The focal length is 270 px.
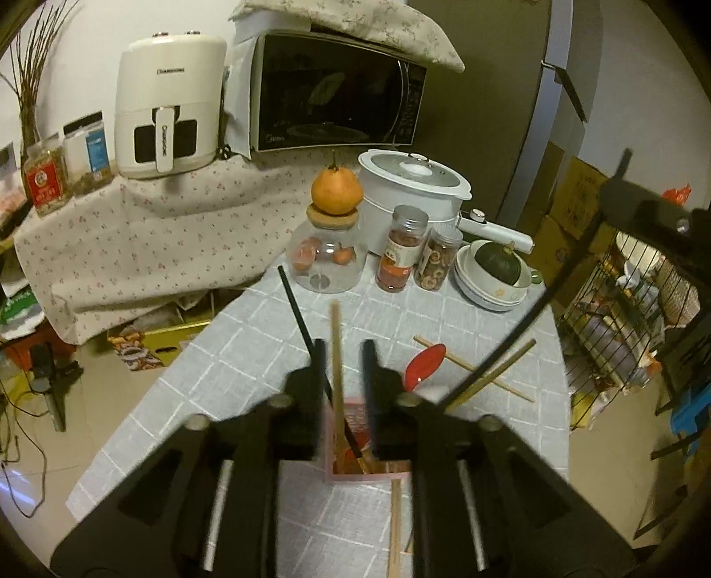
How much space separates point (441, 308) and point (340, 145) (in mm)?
411

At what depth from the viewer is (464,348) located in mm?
406

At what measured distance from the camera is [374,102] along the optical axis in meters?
0.529

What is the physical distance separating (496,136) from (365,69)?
43.2 centimetres

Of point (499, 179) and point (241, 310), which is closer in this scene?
point (241, 310)

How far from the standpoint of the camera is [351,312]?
43.7 cm

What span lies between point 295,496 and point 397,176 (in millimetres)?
491

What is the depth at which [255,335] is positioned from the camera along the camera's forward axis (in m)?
0.373

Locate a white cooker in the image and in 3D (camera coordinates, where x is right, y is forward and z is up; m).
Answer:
(413, 187), at (0.116, 0.425, 0.154)

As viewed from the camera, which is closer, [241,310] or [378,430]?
[378,430]

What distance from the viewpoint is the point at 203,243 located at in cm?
54.2

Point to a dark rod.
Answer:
(512, 335)

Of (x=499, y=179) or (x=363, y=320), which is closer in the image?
(x=363, y=320)

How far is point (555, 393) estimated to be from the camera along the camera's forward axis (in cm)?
34.1

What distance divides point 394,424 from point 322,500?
0.806 ft

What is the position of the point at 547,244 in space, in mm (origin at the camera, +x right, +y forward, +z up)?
(898, 954, 158)

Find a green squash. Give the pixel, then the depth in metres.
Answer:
[496,267], 0.440 metres

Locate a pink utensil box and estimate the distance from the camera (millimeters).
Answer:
[356,467], 225 millimeters

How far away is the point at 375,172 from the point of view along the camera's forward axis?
0.449m

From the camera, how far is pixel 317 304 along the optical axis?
1.446ft

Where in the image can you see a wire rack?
(622,320)

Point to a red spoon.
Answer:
[425,363]

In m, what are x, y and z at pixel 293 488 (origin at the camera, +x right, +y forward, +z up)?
(-0.053, 0.227, -0.223)
